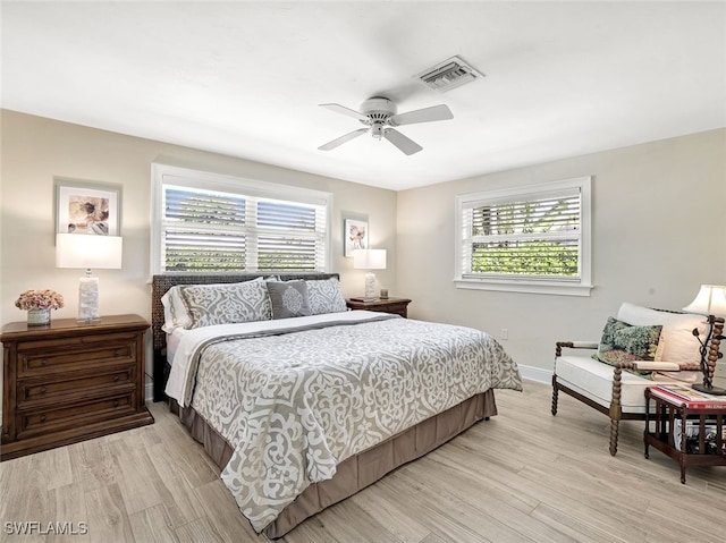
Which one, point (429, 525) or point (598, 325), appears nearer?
point (429, 525)

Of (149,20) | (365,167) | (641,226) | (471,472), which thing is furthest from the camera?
(365,167)

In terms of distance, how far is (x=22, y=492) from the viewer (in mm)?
1926

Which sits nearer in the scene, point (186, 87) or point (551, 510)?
point (551, 510)

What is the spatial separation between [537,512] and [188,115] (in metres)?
3.44

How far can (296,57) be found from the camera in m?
2.00

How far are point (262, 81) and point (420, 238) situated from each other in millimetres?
3311

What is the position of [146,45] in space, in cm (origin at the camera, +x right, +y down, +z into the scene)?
(-115, -120, 190)

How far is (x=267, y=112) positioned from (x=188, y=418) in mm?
2357

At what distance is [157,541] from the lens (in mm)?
1601

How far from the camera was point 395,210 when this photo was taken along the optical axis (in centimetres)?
547

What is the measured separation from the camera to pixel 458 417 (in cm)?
265

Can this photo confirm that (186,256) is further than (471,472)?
Yes

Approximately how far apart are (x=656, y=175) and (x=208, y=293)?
411 cm

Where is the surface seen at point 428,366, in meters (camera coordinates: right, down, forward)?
(0.42, 0.62, 2.32)

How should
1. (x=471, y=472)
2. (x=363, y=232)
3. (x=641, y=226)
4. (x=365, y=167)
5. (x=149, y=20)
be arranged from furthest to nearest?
(x=363, y=232) > (x=365, y=167) > (x=641, y=226) > (x=471, y=472) > (x=149, y=20)

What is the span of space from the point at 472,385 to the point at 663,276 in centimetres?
210

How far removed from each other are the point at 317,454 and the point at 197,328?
5.64 feet

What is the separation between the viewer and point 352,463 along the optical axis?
1938 millimetres

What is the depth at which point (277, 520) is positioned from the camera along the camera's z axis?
5.37ft

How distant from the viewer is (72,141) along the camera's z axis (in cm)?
293

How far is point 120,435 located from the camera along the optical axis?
2600 mm

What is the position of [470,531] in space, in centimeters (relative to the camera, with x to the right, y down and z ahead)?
(51, 123, 170)
